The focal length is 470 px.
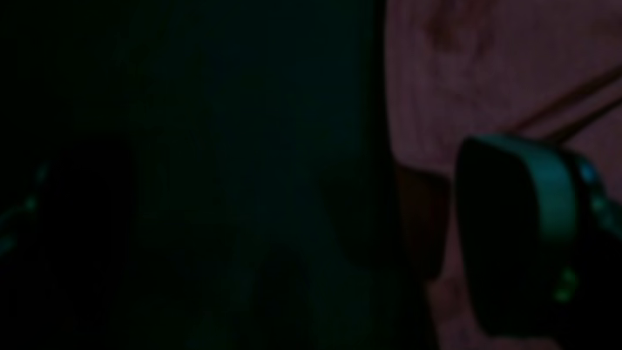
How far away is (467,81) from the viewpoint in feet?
0.74

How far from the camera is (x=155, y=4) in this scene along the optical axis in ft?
0.74

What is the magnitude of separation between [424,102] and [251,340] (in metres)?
0.14

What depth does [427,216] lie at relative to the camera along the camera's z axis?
0.23m

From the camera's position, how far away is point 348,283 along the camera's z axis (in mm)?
228

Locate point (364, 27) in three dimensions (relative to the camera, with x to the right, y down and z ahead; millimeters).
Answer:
(25, -70, 228)

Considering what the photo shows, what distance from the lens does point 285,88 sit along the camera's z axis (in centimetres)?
22.7

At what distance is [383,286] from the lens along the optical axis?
229 millimetres

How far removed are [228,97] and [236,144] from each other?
0.02m

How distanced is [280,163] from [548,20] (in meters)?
0.14

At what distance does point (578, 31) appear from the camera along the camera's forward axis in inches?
8.96

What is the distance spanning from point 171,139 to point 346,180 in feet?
0.28

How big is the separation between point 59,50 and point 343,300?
0.593ft

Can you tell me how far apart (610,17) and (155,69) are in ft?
0.72

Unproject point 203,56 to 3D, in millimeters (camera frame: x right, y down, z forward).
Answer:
(-51, -56, 226)

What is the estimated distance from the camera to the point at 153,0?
0.738 ft

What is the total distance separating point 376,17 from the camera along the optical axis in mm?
228

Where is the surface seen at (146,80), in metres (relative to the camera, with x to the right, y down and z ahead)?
(-0.078, -0.045, 0.225)
